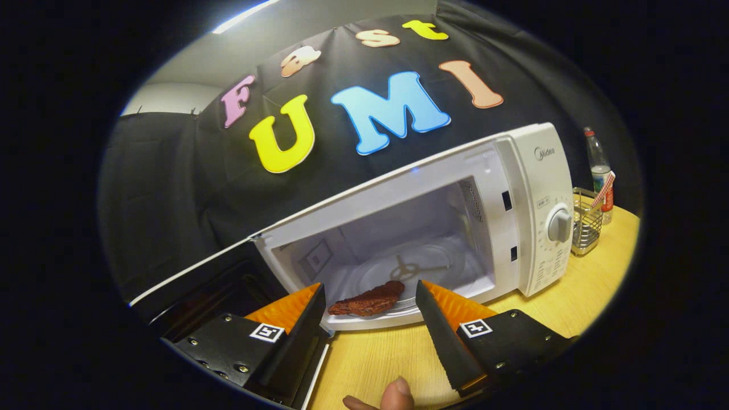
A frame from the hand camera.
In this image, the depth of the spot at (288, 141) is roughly 60 centimeters.
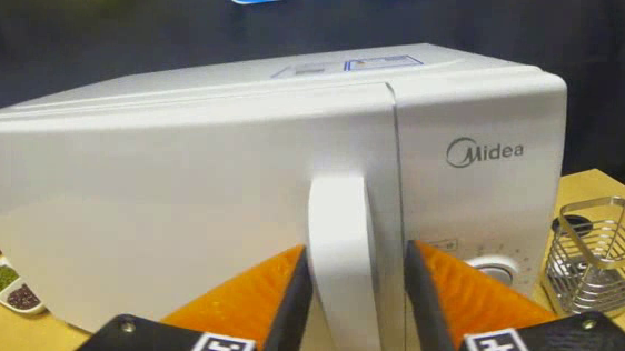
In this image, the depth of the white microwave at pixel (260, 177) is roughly 14 centimeters.
